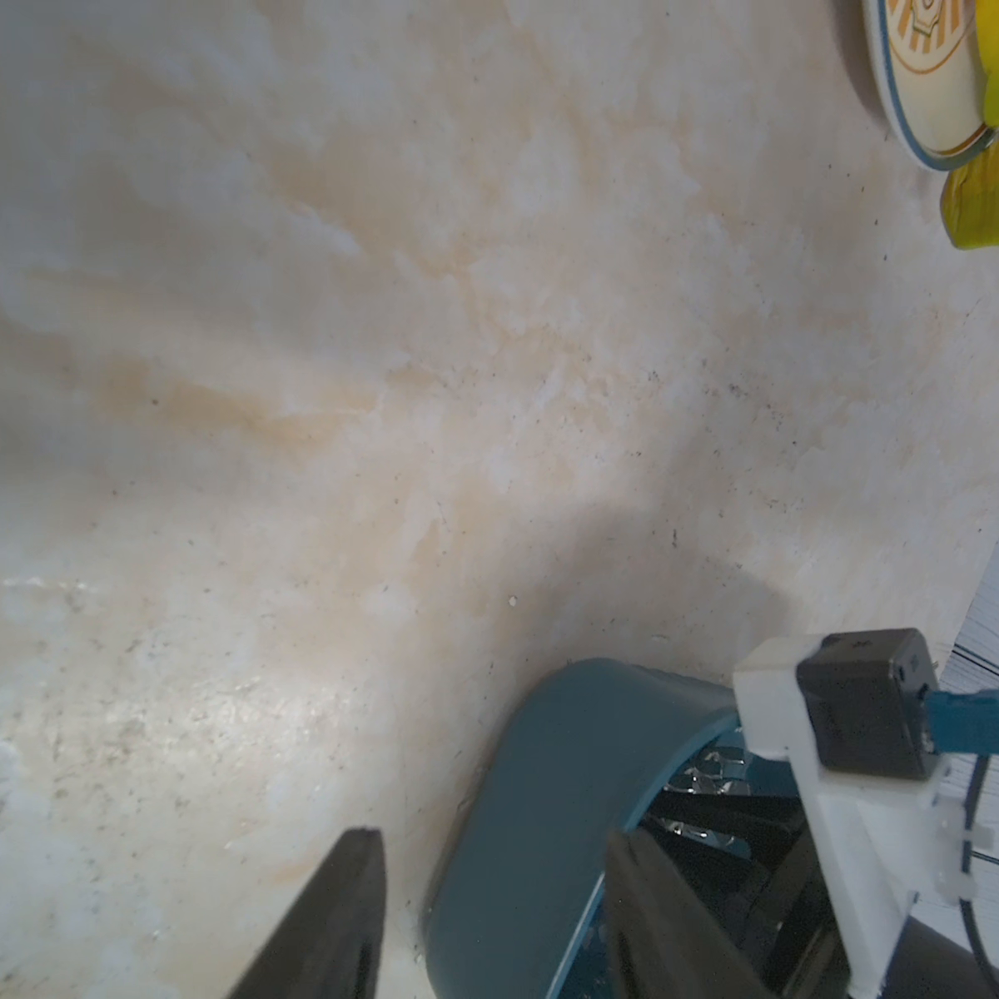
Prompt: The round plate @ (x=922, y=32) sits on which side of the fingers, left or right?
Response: right

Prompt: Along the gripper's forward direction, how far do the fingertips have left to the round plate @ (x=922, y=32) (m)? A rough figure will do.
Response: 0.23 m

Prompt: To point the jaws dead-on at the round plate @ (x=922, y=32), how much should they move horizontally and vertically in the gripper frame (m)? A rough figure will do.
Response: 0.19 m to the right / 0.15 m up

